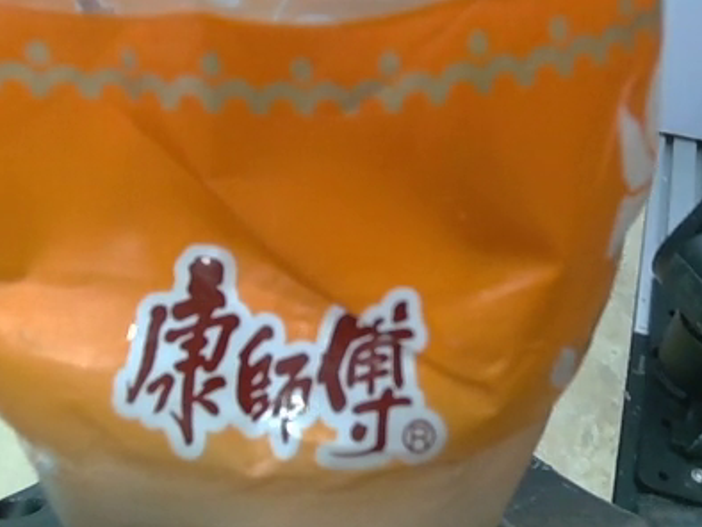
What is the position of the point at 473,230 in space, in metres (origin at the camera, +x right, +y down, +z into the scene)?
(0.009, -0.002, 0.048)

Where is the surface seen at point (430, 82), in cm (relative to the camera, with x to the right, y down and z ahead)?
(0.5, -1.1, 4.4)

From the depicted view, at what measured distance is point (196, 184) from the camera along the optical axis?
4.6 centimetres

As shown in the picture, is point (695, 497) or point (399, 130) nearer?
point (399, 130)

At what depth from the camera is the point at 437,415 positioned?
48 millimetres

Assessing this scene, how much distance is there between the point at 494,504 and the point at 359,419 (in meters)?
0.02

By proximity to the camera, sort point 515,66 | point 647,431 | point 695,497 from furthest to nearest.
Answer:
point 647,431 → point 695,497 → point 515,66

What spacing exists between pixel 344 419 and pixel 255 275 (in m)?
0.01

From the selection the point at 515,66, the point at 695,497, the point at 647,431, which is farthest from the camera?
the point at 647,431

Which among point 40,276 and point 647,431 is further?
point 647,431

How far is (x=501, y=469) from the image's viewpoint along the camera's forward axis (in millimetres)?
55

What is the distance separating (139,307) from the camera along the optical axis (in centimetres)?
4.7

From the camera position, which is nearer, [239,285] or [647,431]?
[239,285]

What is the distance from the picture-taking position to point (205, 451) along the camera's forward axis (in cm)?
4.7

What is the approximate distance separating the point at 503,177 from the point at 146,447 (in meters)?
0.03

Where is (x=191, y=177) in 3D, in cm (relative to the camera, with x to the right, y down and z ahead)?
(-1.0, -0.6, 4.6)

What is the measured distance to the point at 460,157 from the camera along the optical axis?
0.05m

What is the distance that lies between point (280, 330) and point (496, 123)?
0.065ft

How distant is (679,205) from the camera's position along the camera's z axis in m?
0.62

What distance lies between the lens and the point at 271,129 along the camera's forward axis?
0.147ft

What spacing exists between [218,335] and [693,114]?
72.5cm

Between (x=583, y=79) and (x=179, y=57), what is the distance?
2.7 cm

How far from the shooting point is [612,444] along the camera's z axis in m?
0.46
